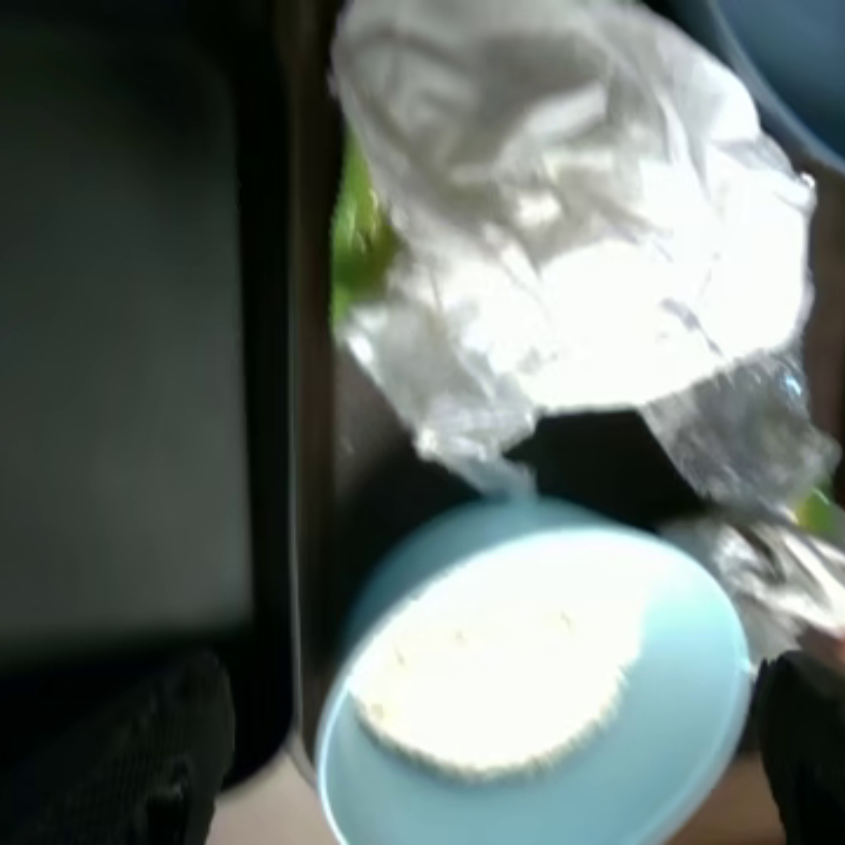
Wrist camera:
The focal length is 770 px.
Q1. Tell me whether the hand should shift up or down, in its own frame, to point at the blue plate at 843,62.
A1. up

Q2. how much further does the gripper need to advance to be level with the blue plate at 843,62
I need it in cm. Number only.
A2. 16.4

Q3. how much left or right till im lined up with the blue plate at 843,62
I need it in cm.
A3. 9.9 to the right

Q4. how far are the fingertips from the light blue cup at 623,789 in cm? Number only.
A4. 17.1

